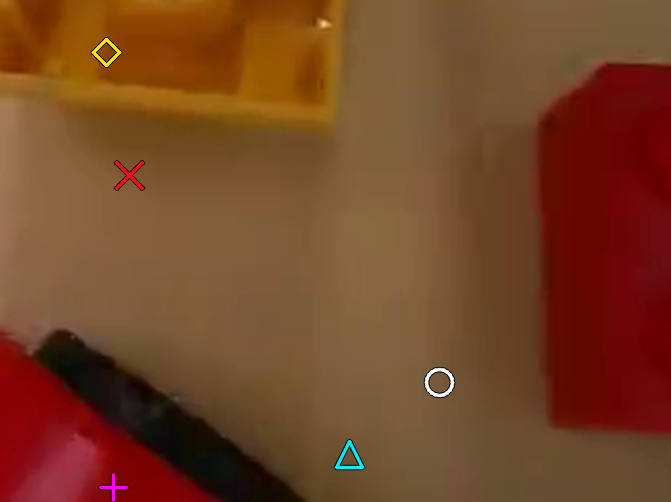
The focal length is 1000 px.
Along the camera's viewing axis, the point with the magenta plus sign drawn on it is 8 centimeters out.
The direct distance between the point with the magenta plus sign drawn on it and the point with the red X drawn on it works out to 4 centimeters.
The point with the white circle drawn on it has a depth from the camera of 11 centimeters.
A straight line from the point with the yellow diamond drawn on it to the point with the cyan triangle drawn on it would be 5 centimeters long.
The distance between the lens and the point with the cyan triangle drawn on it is 11 centimeters.
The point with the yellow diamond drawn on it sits 9 centimeters from the camera.
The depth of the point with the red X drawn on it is 11 centimeters.
